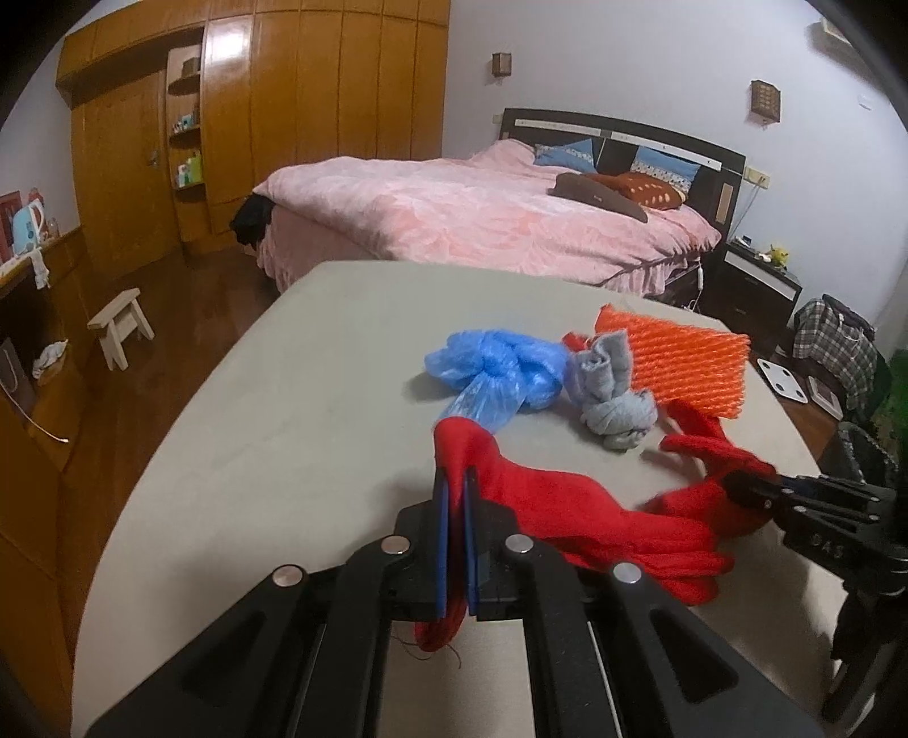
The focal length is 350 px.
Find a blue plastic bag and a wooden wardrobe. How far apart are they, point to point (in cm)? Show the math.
Blue plastic bag: pixel (499, 372), depth ≈ 21.6 cm
Wooden wardrobe: pixel (370, 93), depth ≈ 217.8 cm
Difference across the image ≈ 267.8 cm
Depth difference = 217.8 - 21.6 = 196.2 cm
Total distance = √(difference across the image² + depth difference²) = √(267.8² + 196.2²) = 332.0 cm
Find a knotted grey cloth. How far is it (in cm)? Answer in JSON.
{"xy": [616, 413], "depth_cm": 19.9}
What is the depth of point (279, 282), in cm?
126.1
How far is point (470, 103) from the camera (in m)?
2.46
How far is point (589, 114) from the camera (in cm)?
177.9
